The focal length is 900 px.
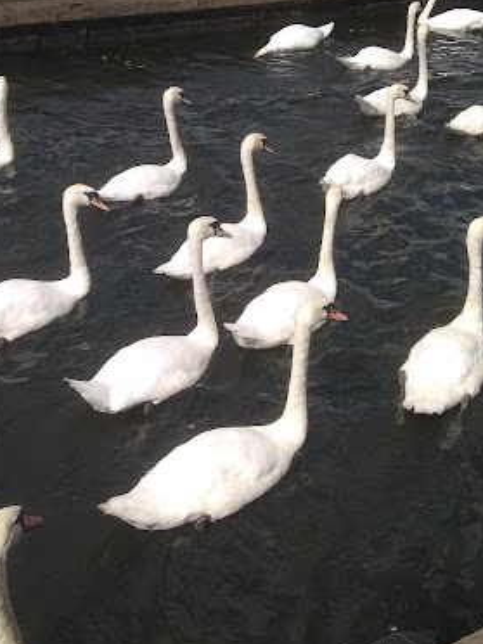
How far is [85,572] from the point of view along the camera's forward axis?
16.7ft

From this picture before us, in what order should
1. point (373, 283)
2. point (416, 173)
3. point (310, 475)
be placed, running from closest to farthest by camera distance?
point (310, 475) < point (373, 283) < point (416, 173)

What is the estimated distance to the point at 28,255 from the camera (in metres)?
8.18

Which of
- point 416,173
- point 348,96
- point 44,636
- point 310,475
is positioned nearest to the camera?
point 44,636

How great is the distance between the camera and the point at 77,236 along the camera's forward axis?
7273 mm

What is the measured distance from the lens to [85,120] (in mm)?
11059

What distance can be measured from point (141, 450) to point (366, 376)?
1.85 meters

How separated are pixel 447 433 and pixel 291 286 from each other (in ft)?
5.51

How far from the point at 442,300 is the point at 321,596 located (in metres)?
3.53

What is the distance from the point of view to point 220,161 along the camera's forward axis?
33.3ft

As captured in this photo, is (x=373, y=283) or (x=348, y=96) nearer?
(x=373, y=283)

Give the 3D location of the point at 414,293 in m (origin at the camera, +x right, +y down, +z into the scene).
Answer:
(1.50, -0.25, 7.95)

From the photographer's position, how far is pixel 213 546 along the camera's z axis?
17.5 ft

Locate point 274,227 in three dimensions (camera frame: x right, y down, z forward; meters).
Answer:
(0.32, -0.93, 8.91)

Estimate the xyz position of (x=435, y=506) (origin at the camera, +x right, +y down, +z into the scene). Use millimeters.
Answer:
(1192, 1136, 5682)

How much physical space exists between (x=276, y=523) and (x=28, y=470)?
1.62 meters

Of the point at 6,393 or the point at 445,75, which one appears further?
the point at 445,75

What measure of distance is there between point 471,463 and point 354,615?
1561 mm

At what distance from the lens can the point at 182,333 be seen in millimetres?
7319

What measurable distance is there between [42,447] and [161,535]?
3.59 feet

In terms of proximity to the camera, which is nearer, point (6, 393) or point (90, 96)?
point (6, 393)

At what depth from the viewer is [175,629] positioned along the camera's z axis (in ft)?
15.8

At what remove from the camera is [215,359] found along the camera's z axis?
6998 mm
